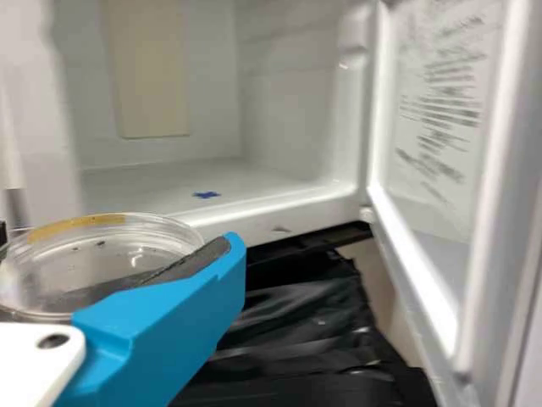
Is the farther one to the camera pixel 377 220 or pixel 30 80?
pixel 377 220

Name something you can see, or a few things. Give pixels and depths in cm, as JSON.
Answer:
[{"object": "open incubator", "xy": [288, 102], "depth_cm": 48.4}]

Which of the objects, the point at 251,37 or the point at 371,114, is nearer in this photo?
the point at 371,114

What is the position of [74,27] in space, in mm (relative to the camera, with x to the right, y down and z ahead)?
(-243, -217, 476)

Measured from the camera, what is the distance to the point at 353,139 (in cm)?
41.2

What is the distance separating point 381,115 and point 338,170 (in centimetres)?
8.1

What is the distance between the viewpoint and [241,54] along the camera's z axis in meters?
0.538

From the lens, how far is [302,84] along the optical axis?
462 mm

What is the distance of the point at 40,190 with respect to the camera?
0.771ft

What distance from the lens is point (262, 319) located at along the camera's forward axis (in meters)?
0.353

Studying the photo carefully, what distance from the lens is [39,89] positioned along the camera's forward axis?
0.221 m

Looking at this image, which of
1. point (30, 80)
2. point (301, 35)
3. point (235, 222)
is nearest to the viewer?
point (30, 80)

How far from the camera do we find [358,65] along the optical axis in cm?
39.2

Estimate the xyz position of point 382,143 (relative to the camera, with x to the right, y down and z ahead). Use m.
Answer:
(0.110, -0.059, 0.379)

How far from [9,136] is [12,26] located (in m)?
0.060

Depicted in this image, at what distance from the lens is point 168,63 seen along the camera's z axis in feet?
1.705

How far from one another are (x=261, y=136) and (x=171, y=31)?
0.181 metres

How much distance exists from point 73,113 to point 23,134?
0.319 metres
